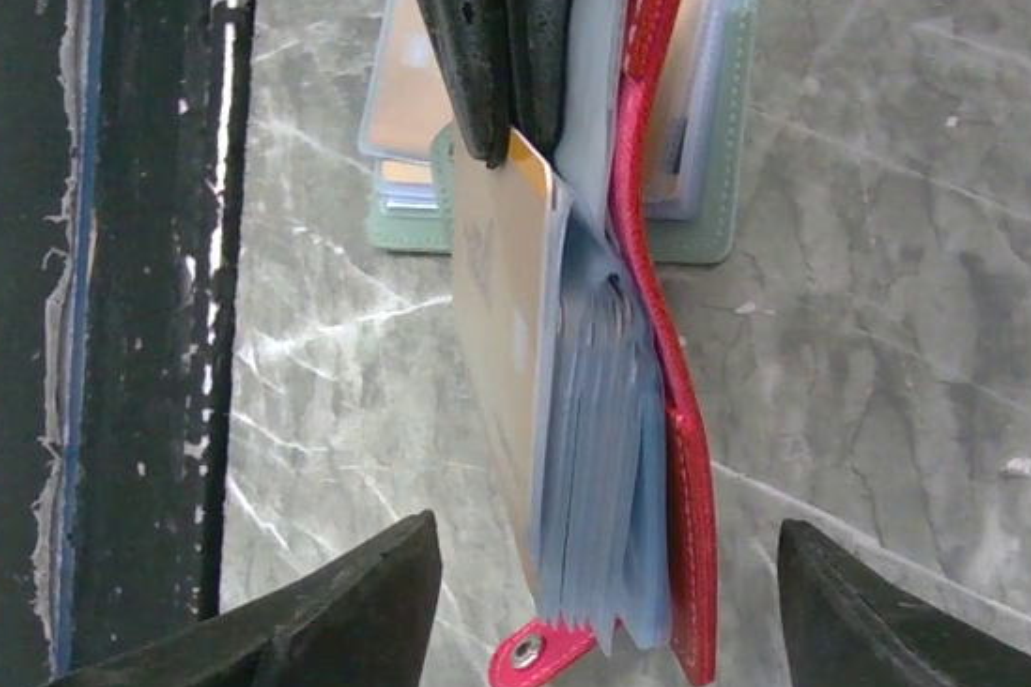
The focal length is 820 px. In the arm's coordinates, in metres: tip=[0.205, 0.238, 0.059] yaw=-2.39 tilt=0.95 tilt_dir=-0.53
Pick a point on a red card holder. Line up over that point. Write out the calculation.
Red card holder: pixel (684, 481)
Going straight down, the gripper lands at: (603, 541)
Offset right in the image ~ 0.025 m
Offset up in the image ~ 0.012 m
Image right, in the arm's axes = (cos(yaw), sin(yaw)) = (cos(-2.39), sin(-2.39)) = (-0.731, -0.683)
Image up, in the arm's axes = (-sin(yaw), cos(yaw)) = (0.683, -0.731)
Move = offset right * image right + offset up * image up = 0.025 * (-0.731, -0.683) + 0.012 * (0.683, -0.731) = (-0.010, -0.026) m
New position = tip + move = (0.205, 0.238) + (-0.010, -0.026) = (0.195, 0.212) m
Distance to move = sqrt((-0.010)**2 + (-0.026)**2) = 0.028 m
Lined up before the move (within 0.02 m)? 0.028 >= 0.02, so no
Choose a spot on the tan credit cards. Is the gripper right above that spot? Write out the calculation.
Tan credit cards: pixel (496, 293)
Going straight down, the gripper lands at: (603, 541)
Offset right in the image ~ -0.005 m
Offset up in the image ~ 0.040 m
Image right, in the arm's axes = (cos(yaw), sin(yaw)) = (cos(-2.39), sin(-2.39)) = (-0.731, -0.683)
Image up, in the arm's axes = (-sin(yaw), cos(yaw)) = (0.683, -0.731)
Move = offset right * image right + offset up * image up = -0.005 * (-0.731, -0.683) + 0.040 * (0.683, -0.731) = (0.031, -0.026) m
New position = tip + move = (0.205, 0.238) + (0.031, -0.026) = (0.236, 0.212) m
Distance to move = sqrt(0.031**2 + (-0.026)**2) = 0.040 m
Lined up (within 0.02 m)? 0.040 >= 0.02, so no
